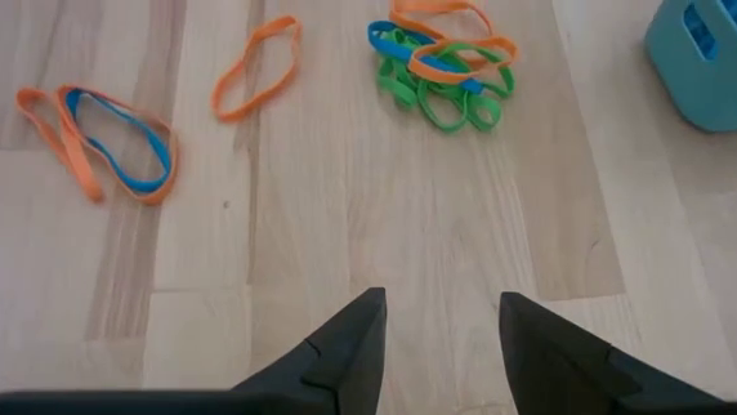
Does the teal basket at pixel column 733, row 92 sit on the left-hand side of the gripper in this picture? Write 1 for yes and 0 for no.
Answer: 0
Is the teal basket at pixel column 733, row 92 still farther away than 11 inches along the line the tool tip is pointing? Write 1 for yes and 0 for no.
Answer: 0
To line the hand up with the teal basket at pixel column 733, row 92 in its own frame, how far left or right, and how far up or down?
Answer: right by 6.2 inches / up by 1.9 inches
